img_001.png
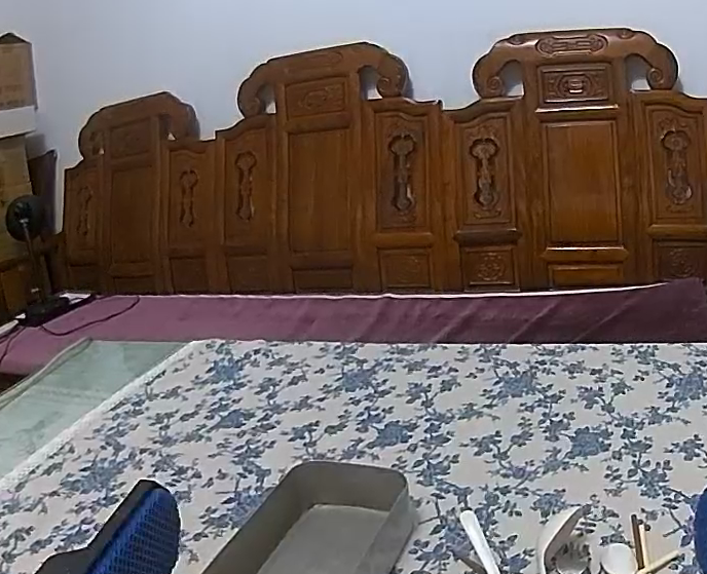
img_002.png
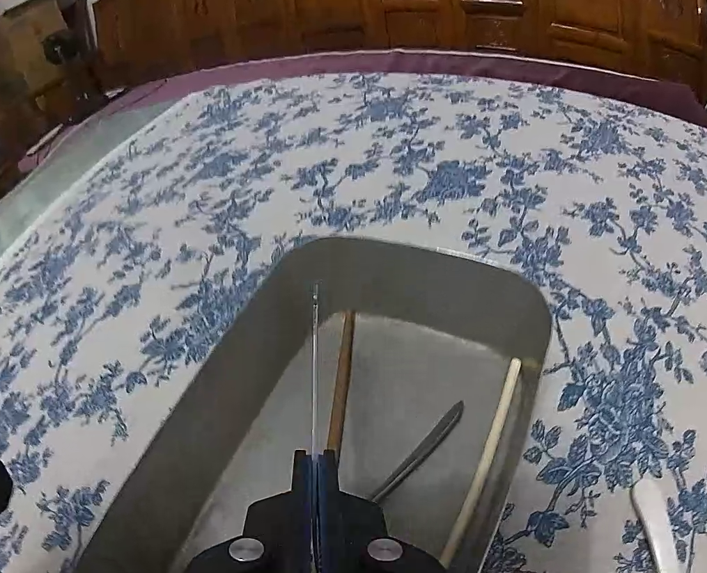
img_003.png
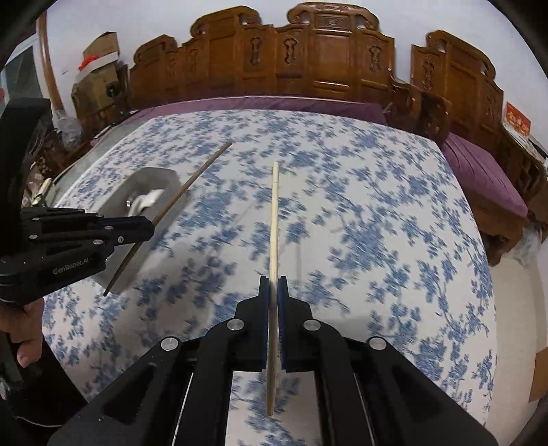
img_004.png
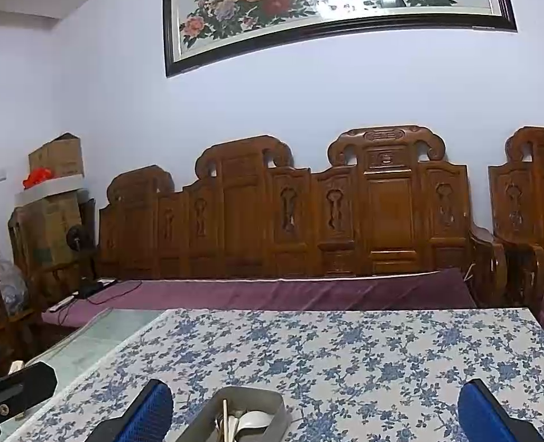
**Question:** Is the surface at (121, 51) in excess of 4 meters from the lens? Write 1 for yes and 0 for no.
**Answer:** 0

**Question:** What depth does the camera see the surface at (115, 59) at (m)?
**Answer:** 2.01 meters

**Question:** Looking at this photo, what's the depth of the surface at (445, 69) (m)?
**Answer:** 1.37 meters

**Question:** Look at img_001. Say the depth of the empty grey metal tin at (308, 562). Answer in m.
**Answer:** 0.54 meters

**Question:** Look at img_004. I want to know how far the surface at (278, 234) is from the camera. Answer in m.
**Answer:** 1.67 meters

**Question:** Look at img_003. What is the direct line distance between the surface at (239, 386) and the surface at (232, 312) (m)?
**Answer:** 0.08 meters

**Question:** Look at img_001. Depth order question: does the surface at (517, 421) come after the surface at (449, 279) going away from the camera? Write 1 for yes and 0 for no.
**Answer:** 0

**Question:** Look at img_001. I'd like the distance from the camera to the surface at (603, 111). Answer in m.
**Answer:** 1.45 meters

